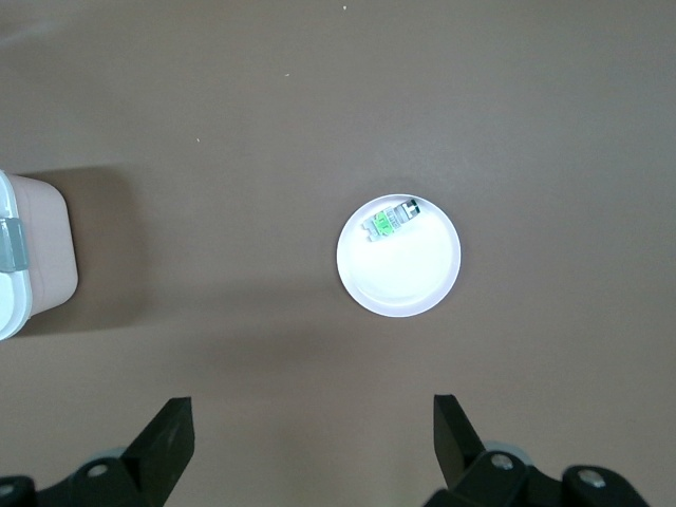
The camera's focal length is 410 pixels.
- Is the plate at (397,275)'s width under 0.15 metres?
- No
